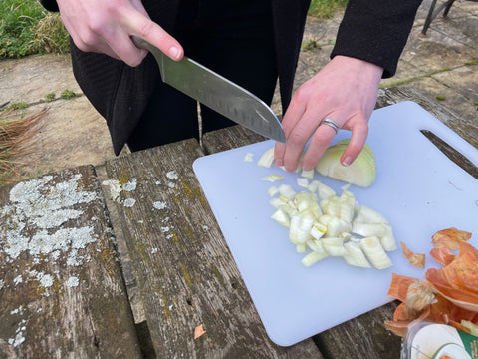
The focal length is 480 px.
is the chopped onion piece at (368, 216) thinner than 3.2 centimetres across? Yes
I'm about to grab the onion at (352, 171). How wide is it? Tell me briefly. roughly 6.4 centimetres
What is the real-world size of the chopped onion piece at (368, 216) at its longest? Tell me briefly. Looks like 3.3 centimetres.
